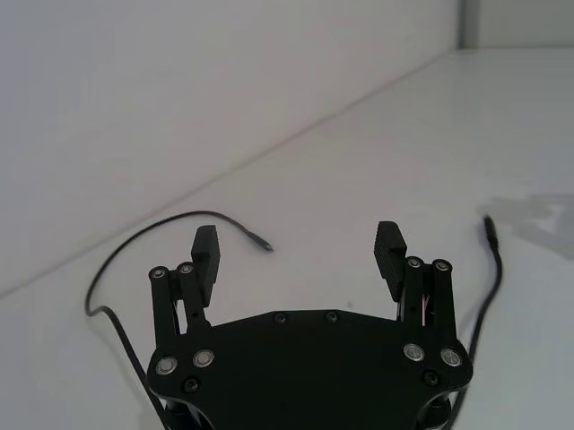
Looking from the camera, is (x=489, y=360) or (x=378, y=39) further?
(x=378, y=39)

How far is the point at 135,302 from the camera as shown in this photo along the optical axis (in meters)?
0.366

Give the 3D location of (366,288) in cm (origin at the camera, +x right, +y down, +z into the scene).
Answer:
(7.0, 6.2, 30.8)

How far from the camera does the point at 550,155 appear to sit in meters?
0.395

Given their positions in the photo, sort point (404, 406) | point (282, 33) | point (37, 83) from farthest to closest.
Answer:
point (282, 33)
point (37, 83)
point (404, 406)

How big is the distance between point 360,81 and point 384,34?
0.106 meters

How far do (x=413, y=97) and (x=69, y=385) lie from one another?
2.178 feet

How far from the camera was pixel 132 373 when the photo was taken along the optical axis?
11.75 inches

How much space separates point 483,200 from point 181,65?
1.343 ft

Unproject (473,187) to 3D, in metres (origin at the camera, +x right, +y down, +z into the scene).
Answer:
(0.202, -0.031, 0.380)

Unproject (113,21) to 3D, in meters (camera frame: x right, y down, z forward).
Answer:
(-0.203, -0.229, 0.410)

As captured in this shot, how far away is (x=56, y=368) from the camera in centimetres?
32.1

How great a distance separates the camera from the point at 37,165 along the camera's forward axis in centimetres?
40.2

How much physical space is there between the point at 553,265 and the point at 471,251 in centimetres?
6.0

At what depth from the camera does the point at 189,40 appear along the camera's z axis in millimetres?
474

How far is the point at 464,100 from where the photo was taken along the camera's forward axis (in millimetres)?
586

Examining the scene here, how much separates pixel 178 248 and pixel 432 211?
294 mm

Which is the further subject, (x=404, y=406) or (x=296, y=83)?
(x=296, y=83)

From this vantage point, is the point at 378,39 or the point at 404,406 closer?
the point at 404,406

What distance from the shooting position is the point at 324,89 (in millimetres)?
659

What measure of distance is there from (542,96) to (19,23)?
0.679 meters

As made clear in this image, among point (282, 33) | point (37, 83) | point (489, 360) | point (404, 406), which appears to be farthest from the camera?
point (282, 33)

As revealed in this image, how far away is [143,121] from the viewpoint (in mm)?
466
